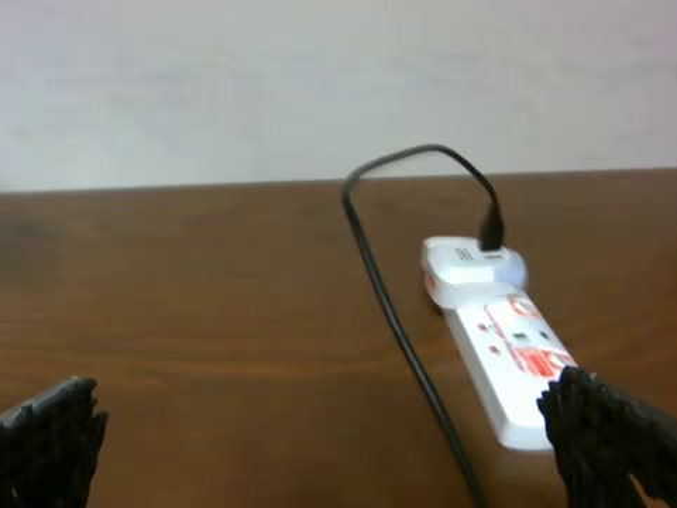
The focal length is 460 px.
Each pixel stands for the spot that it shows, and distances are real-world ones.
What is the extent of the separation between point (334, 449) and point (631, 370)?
217 mm

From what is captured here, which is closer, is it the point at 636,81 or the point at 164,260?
the point at 164,260

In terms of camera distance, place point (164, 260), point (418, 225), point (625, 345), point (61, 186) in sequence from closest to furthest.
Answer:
point (625, 345)
point (164, 260)
point (418, 225)
point (61, 186)

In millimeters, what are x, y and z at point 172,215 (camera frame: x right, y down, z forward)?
(-199, -47, 537)

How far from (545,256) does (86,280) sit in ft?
1.454

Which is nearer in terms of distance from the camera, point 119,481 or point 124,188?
point 119,481

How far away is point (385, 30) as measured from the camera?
530 mm

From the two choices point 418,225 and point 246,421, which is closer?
point 246,421

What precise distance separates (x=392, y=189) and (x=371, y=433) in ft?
1.189

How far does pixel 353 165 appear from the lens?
61.4cm

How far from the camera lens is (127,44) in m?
0.514

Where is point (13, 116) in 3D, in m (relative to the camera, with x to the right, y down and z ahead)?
(-0.409, -0.173, 0.545)

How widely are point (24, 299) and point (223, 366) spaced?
0.216 meters

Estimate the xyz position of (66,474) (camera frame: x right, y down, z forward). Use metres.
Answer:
(-0.053, 0.043, 0.085)

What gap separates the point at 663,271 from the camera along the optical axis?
43.3 centimetres

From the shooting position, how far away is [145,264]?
1.465 ft

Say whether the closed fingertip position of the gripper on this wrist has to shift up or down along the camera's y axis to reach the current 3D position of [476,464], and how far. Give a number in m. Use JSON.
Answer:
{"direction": "down", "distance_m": 0.086}

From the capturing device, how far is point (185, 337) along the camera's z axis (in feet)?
1.168

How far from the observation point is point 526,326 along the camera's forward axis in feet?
1.088

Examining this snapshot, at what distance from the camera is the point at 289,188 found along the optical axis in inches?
23.48

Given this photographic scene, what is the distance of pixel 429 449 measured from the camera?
27.5 centimetres

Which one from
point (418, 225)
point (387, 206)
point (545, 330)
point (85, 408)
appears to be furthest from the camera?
point (387, 206)

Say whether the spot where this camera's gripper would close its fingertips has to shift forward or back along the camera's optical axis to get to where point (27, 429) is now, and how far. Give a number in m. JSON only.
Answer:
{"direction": "back", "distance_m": 0.021}

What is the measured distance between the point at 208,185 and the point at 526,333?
44.4 centimetres

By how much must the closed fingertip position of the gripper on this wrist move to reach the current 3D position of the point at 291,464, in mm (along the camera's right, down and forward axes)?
(-22, 88, 170)

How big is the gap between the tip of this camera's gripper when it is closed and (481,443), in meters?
0.220

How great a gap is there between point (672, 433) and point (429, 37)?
54.9cm
